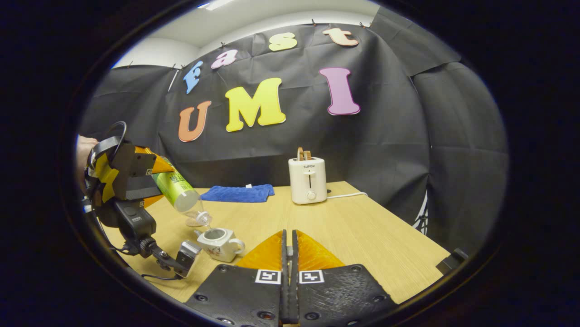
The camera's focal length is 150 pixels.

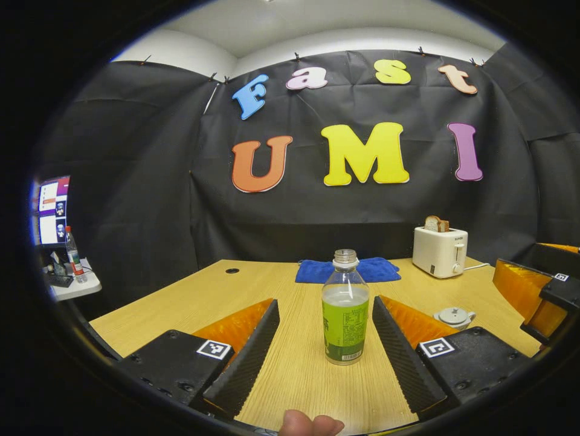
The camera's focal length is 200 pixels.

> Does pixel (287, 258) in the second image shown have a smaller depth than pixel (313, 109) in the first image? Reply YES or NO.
NO.
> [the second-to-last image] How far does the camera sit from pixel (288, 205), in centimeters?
Approximately 48.7 centimeters.
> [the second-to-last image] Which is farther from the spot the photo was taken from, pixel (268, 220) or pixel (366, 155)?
Pixel (366, 155).
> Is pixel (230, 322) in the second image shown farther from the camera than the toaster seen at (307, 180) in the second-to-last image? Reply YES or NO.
NO.
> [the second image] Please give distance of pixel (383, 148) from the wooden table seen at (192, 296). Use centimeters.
Approximately 86.4 centimeters.
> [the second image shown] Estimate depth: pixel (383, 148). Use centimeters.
Approximately 64.6 centimeters.
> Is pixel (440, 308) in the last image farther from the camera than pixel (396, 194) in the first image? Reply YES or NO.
NO.
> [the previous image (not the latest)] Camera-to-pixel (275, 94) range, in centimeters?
Approximately 68.3 centimeters.
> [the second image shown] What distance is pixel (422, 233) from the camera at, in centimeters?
Approximately 51.7 centimeters.
